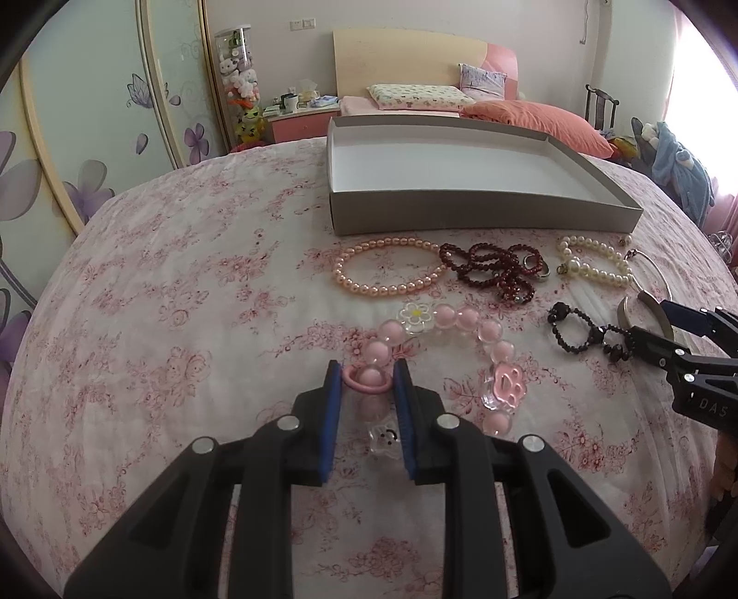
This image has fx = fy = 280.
- Can you tell me whether pixel (173, 323) or pixel (454, 411) is closer to the camera?
- pixel (454, 411)
- What distance is pixel (139, 335) from the camera at in cm? Round it.
- about 14 centimetres
- As seen in the photo, which lies farther from the camera: pixel (185, 162) or pixel (328, 285)?
- pixel (185, 162)
- At what distance from the camera does pixel (508, 388) appear in cm? Round it.
- about 12 centimetres
- Distance of pixel (294, 538) from the lens in cm? Round it.
- about 8 centimetres
- What distance separates pixel (454, 411) from pixel (139, 335) in cm? Round it.
- about 20 centimetres
